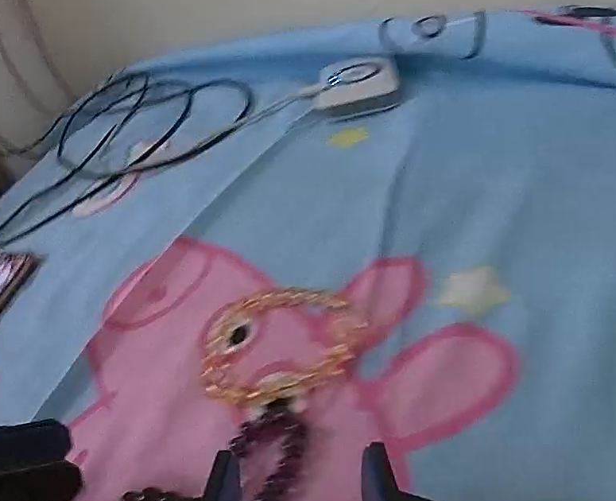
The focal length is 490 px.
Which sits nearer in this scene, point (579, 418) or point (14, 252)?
point (579, 418)

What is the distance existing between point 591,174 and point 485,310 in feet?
0.340

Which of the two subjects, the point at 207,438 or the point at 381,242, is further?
the point at 381,242

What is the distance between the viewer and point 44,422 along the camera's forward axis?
0.160 m

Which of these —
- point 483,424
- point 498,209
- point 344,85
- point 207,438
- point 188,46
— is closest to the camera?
point 483,424

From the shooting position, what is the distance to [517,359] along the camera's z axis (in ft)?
0.517

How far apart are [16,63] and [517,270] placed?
75.0 centimetres

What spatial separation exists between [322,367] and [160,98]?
0.424 meters

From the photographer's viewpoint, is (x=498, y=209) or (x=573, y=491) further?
(x=498, y=209)

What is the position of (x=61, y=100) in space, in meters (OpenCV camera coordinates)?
(-0.384, -0.255, 0.686)

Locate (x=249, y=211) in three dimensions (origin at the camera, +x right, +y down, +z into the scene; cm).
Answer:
(-3.4, -2.3, 28.2)

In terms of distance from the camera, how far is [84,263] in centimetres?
31.2

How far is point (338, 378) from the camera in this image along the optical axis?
0.177 meters

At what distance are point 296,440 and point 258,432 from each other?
0.054 feet

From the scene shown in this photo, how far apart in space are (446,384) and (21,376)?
0.238m

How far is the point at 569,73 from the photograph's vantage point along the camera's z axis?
275mm

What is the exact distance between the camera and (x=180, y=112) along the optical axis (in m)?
0.463

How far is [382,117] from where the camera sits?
1.036 ft

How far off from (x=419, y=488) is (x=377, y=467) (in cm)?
4.6

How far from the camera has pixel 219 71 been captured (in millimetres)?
476

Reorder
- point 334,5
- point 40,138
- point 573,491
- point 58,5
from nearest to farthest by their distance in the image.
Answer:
point 573,491 → point 334,5 → point 58,5 → point 40,138

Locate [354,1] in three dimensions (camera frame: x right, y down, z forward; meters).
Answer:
(0.039, -0.214, 0.377)

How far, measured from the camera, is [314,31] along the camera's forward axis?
1.316 ft
